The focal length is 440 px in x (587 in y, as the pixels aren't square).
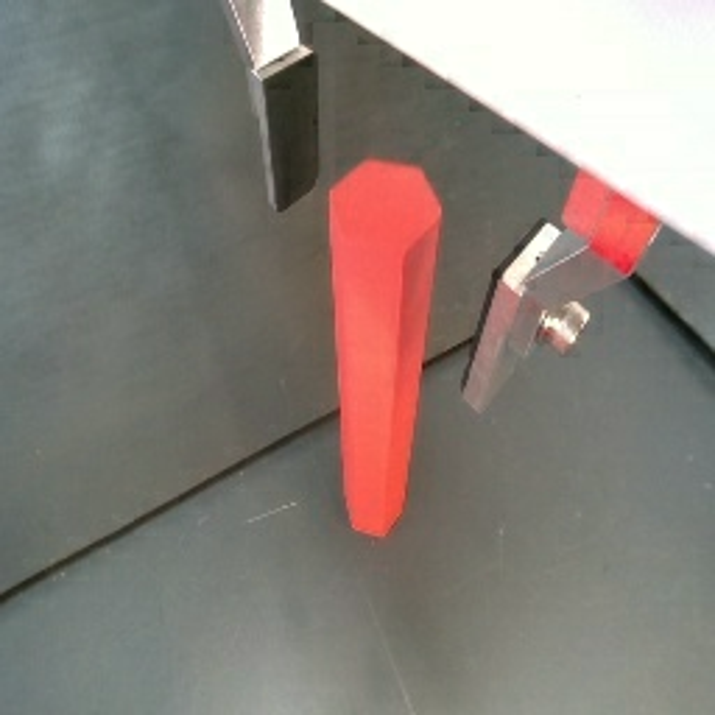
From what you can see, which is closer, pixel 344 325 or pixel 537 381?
pixel 344 325

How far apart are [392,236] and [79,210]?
0.173 metres

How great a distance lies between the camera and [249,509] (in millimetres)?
244

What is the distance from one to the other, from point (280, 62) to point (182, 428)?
0.551 feet

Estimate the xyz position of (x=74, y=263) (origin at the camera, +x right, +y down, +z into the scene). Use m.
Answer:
(-0.135, -0.036, 0.213)

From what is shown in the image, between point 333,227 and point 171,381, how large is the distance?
14.5 cm

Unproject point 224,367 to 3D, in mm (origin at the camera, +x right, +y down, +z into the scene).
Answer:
(-68, 3, 241)

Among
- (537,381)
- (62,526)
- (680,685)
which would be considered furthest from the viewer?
(537,381)

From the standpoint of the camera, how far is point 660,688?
19.8 centimetres

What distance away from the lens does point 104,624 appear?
21.7 cm

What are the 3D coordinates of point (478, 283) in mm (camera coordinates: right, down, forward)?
(85, -38, 286)

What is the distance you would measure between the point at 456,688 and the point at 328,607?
0.066m

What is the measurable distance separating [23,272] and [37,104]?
5.9 centimetres

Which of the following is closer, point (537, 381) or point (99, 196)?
point (99, 196)

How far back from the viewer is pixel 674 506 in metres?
0.238

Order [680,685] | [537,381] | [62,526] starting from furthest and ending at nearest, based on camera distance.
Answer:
[537,381] → [62,526] → [680,685]

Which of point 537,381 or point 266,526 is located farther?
point 537,381

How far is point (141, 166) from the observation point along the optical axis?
8.61 inches

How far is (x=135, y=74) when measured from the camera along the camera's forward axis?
21.4cm

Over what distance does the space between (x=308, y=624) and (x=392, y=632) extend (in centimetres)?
4.1

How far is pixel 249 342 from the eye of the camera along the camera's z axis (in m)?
0.244

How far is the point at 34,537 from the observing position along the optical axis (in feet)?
0.722

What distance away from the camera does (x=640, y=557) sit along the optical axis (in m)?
0.226
